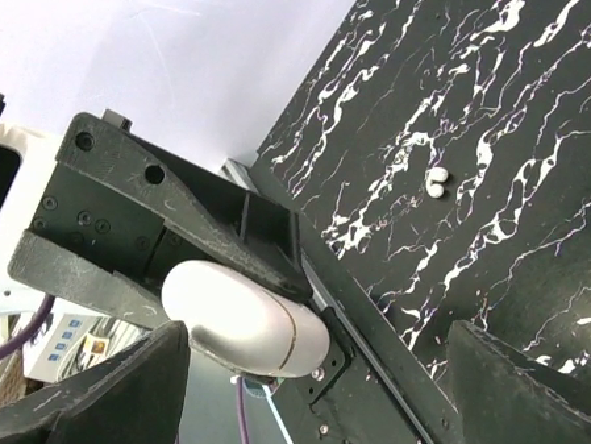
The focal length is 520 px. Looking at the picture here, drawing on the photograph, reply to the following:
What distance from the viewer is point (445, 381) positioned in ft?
1.380

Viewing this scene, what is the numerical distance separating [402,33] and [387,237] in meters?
0.246

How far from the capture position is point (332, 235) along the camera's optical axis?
57.8 centimetres

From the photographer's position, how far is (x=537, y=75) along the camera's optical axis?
1.477 ft

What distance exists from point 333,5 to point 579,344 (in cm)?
53.4

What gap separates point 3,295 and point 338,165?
365mm

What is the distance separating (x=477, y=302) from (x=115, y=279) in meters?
0.317

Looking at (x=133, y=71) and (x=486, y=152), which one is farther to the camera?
(x=133, y=71)

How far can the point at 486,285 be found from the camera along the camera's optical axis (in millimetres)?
422

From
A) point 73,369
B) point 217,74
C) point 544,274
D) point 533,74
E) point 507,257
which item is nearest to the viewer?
point 544,274

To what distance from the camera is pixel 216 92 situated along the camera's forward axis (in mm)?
728

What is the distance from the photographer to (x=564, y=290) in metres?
0.373

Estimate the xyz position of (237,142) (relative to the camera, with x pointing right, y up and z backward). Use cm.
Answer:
(-8.5, 11.6, -78.3)

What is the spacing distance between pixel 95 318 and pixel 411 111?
713mm

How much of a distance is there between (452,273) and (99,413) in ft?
1.317

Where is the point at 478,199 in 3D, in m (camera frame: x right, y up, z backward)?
(0.163, 0.020, -0.453)

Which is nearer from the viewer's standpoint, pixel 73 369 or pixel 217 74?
pixel 217 74

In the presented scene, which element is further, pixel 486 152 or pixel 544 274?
pixel 486 152

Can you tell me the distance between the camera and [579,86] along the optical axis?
16.44 inches

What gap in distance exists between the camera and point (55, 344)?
967 mm

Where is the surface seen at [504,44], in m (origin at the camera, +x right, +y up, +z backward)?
(0.197, 0.167, -0.486)

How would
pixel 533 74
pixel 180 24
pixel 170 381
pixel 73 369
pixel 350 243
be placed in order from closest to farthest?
1. pixel 170 381
2. pixel 533 74
3. pixel 350 243
4. pixel 180 24
5. pixel 73 369

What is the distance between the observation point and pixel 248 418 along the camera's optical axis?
0.582 meters
